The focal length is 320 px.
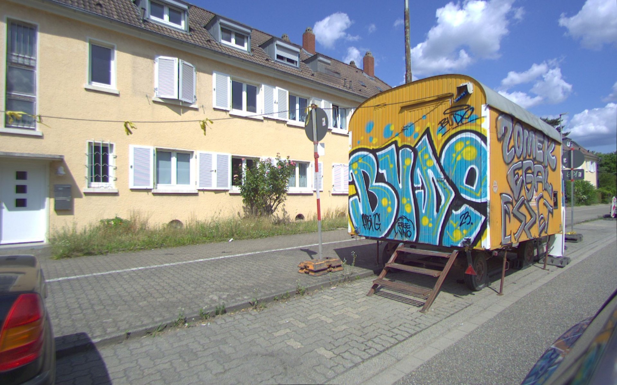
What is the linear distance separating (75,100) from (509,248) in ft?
38.2

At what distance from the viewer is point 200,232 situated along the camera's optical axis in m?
9.35

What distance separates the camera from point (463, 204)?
4.36 meters

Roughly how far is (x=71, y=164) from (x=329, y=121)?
25.5ft

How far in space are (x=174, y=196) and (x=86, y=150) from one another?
280cm

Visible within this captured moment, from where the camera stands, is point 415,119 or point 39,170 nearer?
point 415,119

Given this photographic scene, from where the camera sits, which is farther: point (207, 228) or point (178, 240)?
point (207, 228)

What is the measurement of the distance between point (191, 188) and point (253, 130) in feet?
10.8

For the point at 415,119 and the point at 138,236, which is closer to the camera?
the point at 415,119

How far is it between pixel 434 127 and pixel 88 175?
371 inches

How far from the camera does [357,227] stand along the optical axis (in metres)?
5.71

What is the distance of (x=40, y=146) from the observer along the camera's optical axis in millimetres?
8541

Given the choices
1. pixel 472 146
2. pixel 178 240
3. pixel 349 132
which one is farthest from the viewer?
pixel 178 240

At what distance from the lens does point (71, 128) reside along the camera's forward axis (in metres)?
8.97

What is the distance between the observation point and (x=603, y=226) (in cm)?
1425

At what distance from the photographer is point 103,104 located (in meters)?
9.46

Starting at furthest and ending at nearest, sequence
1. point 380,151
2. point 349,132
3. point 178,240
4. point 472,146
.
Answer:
1. point 178,240
2. point 349,132
3. point 380,151
4. point 472,146

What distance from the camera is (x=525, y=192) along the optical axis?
5.00 m

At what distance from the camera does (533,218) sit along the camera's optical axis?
5273mm

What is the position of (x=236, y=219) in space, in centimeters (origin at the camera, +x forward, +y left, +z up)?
(1051, 226, -98)

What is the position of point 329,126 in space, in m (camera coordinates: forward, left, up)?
(5.53, -0.43, 1.05)

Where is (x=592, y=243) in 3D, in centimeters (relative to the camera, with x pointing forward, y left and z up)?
(913, -825, -152)

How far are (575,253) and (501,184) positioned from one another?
5.29 meters
